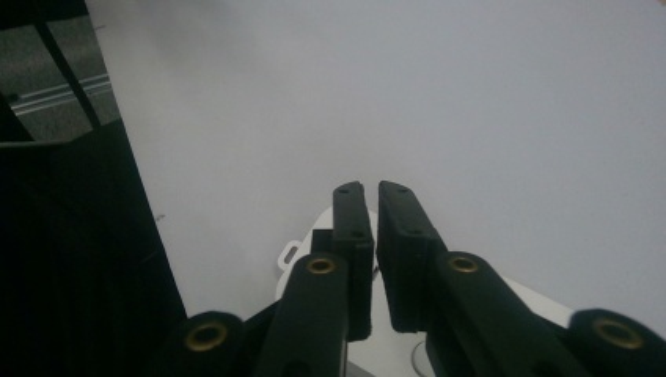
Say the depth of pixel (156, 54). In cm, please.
26.9

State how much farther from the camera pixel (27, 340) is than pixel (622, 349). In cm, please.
13.1

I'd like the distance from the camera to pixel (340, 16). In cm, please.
30.9

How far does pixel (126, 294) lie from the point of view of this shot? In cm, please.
21.8

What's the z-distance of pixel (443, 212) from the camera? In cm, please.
21.2

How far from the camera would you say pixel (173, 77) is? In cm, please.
25.7

